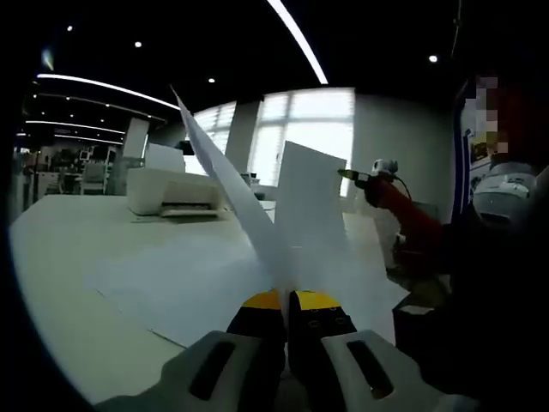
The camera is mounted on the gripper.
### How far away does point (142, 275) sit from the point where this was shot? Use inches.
Looking through the camera, point (142, 275) is about 6.5 in away.

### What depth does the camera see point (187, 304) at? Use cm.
The estimated depth of point (187, 304) from the camera is 14.8 cm.

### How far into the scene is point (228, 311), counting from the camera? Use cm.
The depth of point (228, 311) is 15.7 cm.

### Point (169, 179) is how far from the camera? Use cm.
Point (169, 179) lies at roughly 46.0 cm from the camera.

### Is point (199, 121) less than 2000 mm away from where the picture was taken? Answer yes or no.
No.

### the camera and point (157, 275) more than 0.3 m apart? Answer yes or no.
No.

